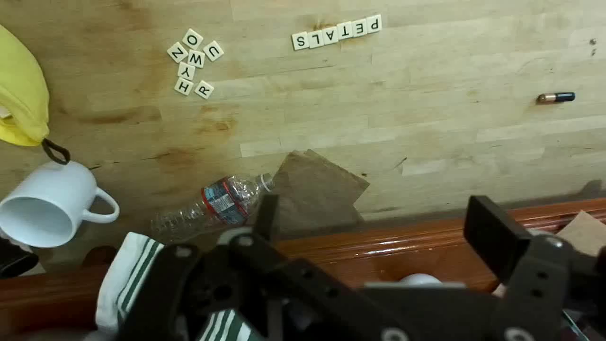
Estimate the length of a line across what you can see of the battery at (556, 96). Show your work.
Real span ≈ 5.7 cm
Endpoints: (537, 98), (575, 96)
Apparent span = sqrt((575 - 537)^2 + (98 - 96)^2) = 38 px
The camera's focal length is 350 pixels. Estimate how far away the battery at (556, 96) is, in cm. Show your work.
Distance from the camera = focal length * real span / apparent span = 350 * 5.7 / 38 = 52.5 cm
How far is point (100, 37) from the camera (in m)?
0.407
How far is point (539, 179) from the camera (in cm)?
61.0
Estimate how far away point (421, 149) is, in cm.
54.8
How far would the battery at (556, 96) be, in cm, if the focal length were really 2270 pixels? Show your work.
Distance from the camera = focal length * real span / apparent span = 2270 * 5.7 / 38 = 340.5 cm
